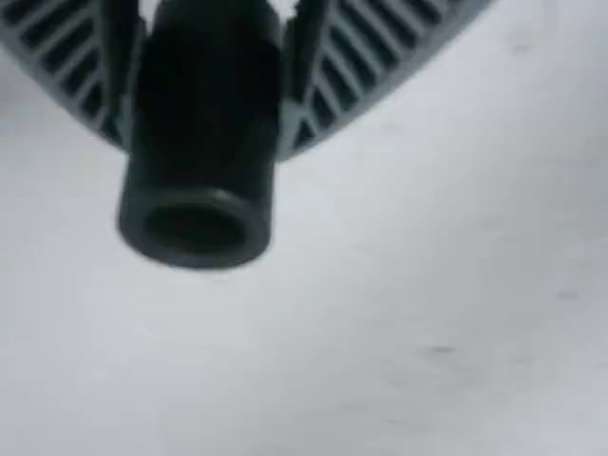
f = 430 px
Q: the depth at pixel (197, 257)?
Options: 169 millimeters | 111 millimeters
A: 111 millimeters
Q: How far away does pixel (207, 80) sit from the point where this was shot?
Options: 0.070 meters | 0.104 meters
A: 0.104 meters
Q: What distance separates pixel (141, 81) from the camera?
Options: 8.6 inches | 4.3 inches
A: 4.3 inches
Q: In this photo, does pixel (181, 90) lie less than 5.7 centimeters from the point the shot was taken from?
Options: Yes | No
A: No
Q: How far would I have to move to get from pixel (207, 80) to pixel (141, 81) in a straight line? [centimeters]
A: 1.8 centimeters
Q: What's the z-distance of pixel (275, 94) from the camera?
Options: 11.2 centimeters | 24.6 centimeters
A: 11.2 centimeters
